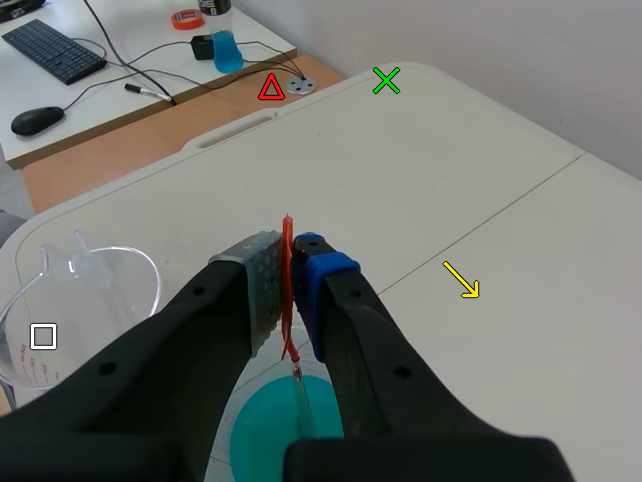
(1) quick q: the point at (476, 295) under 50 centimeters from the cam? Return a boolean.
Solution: true
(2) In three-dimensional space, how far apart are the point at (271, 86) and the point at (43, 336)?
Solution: approx 74.0 centimeters
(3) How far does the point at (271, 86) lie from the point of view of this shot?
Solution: Close to 90.5 centimeters.
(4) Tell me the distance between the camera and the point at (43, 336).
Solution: Estimated at 31.0 centimeters.
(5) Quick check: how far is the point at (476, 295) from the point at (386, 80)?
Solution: The distance is about 31.4 centimeters.
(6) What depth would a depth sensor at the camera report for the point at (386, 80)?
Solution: It's roughly 50.3 centimeters from the lens.
